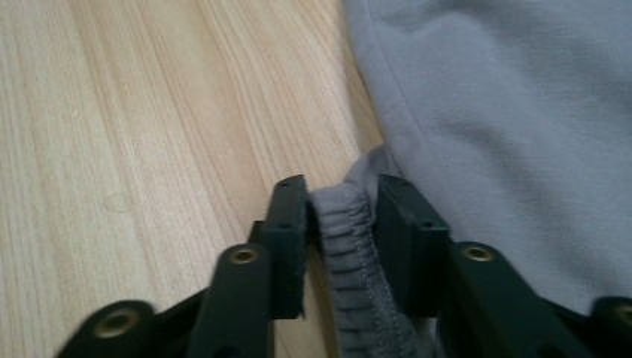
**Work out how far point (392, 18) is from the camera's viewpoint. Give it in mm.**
141 mm

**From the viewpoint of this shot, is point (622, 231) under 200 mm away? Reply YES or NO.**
YES

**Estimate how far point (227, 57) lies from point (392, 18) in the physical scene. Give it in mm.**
76 mm

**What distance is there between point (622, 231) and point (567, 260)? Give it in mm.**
21 mm

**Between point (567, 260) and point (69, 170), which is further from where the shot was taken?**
point (69, 170)

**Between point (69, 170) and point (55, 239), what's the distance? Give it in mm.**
27 mm

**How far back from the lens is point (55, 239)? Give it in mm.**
117 mm

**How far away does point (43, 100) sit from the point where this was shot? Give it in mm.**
137 mm

